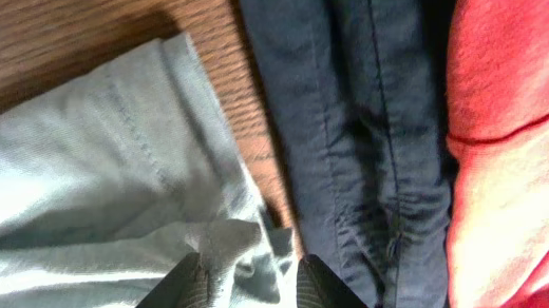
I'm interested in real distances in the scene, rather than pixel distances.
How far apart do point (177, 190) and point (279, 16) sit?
6.3 cm

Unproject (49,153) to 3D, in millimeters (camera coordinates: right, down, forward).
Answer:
(-66, 0, 95)

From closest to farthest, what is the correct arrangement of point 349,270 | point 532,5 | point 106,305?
point 532,5 → point 106,305 → point 349,270

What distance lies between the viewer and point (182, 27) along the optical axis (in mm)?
93

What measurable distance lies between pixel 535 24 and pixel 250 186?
0.087 meters

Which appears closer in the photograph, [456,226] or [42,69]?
[42,69]

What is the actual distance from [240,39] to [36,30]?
0.179 feet

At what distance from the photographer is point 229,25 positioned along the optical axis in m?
0.096

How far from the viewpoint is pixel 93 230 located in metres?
0.112

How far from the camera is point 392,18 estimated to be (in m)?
0.084

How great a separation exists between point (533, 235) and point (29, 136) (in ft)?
0.589

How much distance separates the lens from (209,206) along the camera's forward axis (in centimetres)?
11.8

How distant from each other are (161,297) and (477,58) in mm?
87

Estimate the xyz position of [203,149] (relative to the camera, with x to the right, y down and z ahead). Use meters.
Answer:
(-0.023, -0.002, 0.109)

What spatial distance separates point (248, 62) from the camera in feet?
0.340

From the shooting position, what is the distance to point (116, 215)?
0.112m

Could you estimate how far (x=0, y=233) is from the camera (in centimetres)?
10.4

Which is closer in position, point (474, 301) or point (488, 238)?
point (488, 238)

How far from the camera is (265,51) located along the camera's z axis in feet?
0.308

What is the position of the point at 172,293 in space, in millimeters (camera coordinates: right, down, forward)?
(-20, 28, 68)

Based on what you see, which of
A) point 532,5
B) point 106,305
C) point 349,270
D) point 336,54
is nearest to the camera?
point 532,5

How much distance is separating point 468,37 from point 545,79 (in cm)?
2.3

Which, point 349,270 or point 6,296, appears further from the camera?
point 349,270
